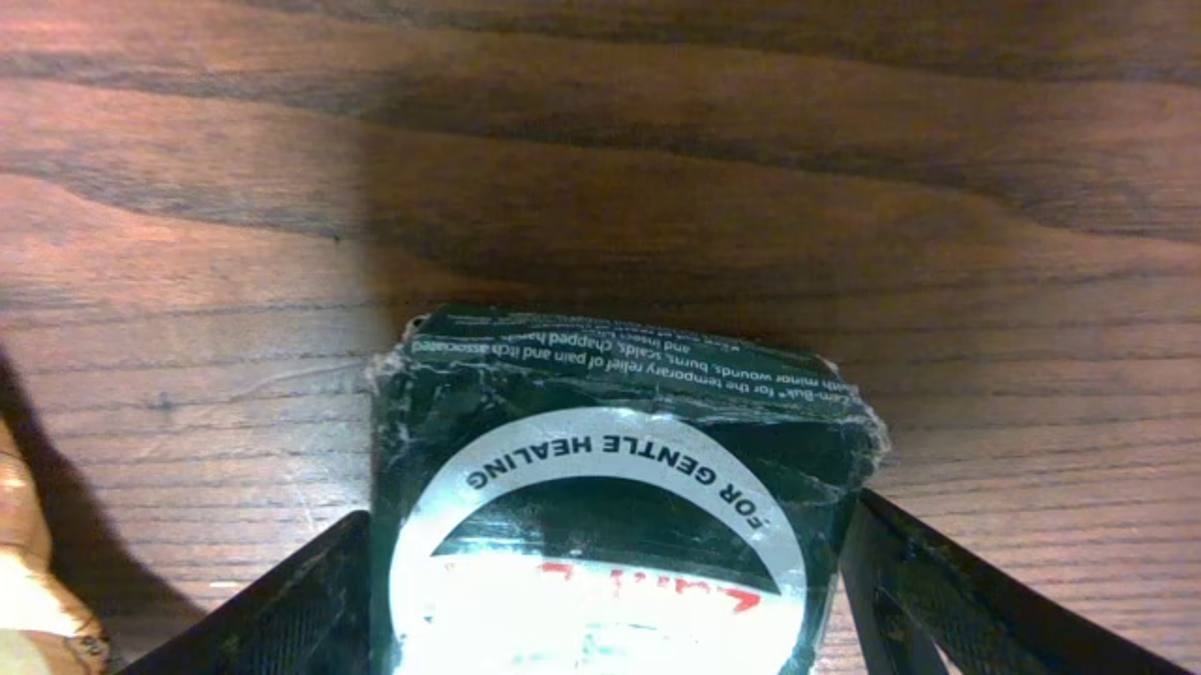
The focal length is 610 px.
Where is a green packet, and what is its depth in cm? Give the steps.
Location: (623, 469)
Edge pixels: (374, 490), (856, 490)
Size in the image = 856 - 374 = 482 px
Physical size: about 6.0 cm
Depth = focal length * physical size / size in the image = 610 * 6.0 / 482 = 7.6 cm
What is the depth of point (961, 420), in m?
0.10
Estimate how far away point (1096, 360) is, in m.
0.10
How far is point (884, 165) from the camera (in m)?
0.09
